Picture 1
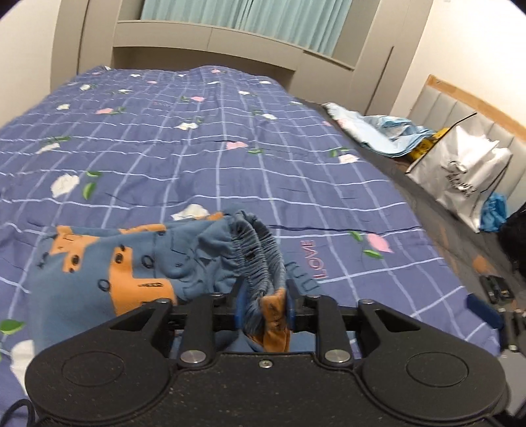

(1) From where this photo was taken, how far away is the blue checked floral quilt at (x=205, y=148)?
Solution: Somewhere near 382 mm.
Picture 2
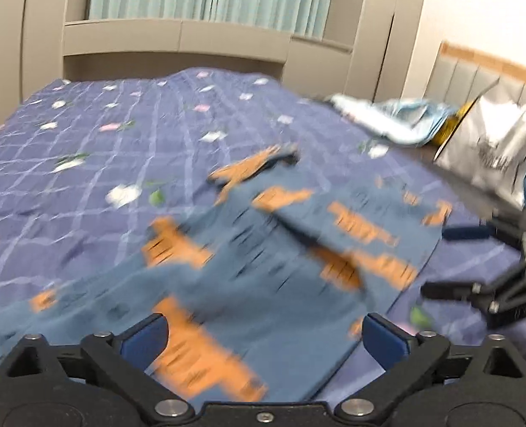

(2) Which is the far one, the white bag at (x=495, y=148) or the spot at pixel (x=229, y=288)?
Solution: The white bag at (x=495, y=148) is more distant.
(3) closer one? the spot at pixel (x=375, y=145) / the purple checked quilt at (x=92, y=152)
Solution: Closer: the purple checked quilt at (x=92, y=152)
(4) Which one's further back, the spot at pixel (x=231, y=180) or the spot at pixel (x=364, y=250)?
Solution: I'd go with the spot at pixel (x=231, y=180).
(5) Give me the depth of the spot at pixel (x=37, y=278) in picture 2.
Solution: Its depth is about 221 mm.
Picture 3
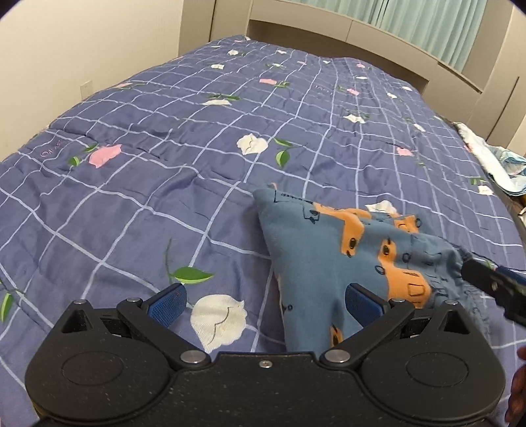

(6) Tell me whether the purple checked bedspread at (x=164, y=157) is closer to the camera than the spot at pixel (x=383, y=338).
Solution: no
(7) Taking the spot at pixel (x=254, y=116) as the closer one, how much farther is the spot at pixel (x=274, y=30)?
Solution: 1034 mm farther.
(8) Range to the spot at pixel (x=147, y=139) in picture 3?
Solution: Close to 283 mm.
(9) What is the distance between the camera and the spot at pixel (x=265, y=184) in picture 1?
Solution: Estimated at 324 mm.
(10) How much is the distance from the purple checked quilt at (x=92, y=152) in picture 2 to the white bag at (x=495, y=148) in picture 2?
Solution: Roughly 988 mm.
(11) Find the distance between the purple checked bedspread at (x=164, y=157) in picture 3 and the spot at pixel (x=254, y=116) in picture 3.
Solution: Straight line: 174 mm.
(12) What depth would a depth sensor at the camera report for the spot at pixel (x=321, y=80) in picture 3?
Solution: It's roughly 644 mm from the lens.
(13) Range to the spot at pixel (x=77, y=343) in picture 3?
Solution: 52 mm from the camera.
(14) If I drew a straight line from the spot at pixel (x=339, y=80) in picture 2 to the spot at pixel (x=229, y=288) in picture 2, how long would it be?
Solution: Straight line: 2080 mm.
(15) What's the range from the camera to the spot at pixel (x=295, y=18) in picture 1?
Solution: It's 1542 mm away.
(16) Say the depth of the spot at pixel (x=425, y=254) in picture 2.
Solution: 334 mm from the camera.
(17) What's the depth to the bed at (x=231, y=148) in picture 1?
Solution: Looks like 389 mm.
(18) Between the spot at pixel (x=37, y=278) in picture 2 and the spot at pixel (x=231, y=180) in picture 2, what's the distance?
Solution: Close to 272 mm.
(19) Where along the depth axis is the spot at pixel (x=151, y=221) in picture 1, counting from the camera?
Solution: 242 mm.
